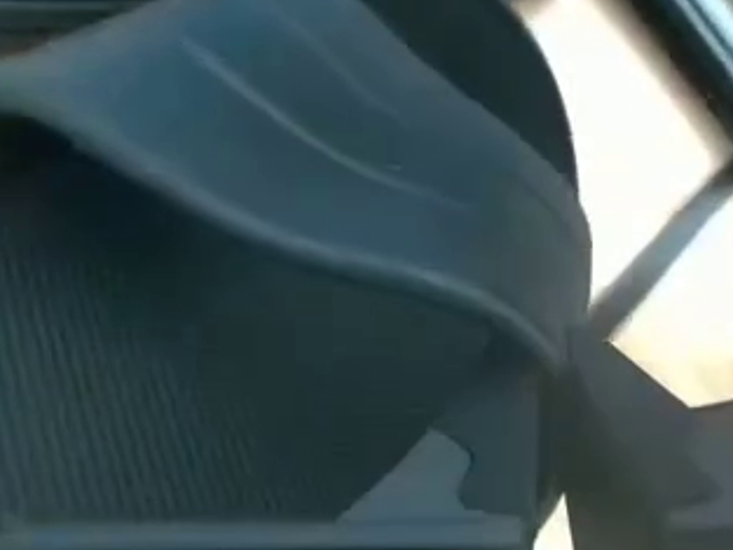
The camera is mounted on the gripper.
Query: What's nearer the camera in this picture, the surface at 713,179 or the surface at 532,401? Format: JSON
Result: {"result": "surface at 532,401"}
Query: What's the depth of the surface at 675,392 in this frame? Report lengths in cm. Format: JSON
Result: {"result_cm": 24.3}
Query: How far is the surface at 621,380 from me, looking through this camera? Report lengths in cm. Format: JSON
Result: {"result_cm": 8.5}
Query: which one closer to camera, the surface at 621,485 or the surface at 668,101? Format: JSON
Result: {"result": "surface at 621,485"}
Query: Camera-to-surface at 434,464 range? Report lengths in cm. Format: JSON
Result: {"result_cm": 6.8}
